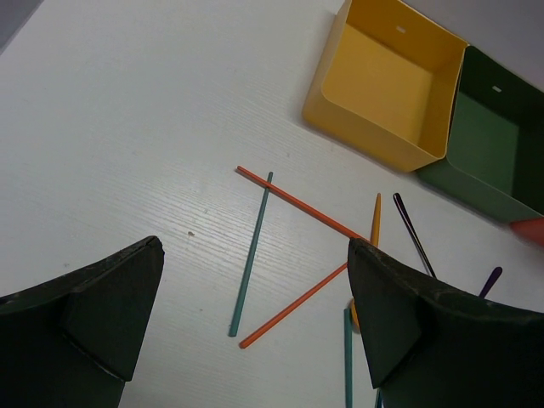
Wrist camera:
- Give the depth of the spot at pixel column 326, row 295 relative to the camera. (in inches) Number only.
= 15.2
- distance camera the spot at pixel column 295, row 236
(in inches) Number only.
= 15.3
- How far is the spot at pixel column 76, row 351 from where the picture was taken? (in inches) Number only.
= 3.3
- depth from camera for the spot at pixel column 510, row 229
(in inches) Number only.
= 19.7
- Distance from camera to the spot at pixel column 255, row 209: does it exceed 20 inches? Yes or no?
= No
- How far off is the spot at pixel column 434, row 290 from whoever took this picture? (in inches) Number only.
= 3.4
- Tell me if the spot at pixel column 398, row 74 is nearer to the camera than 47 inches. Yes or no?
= Yes
